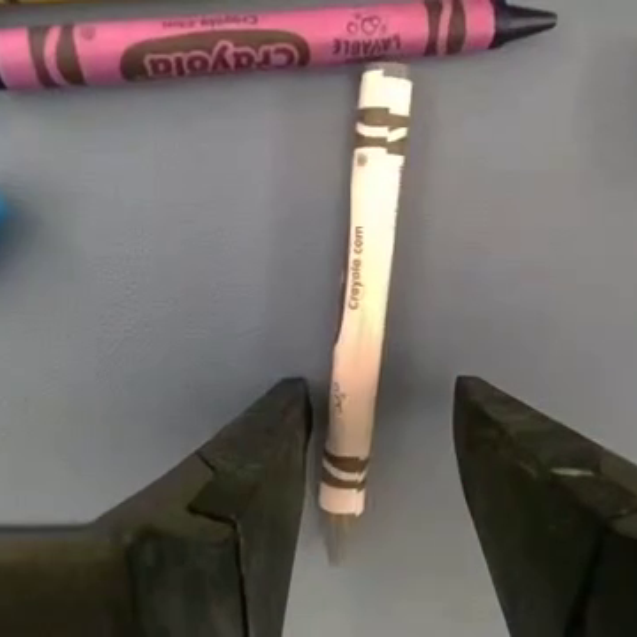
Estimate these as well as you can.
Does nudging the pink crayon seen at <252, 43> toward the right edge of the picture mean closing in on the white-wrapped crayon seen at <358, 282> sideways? Yes.
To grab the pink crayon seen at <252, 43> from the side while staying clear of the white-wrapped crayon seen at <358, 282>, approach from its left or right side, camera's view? Left.
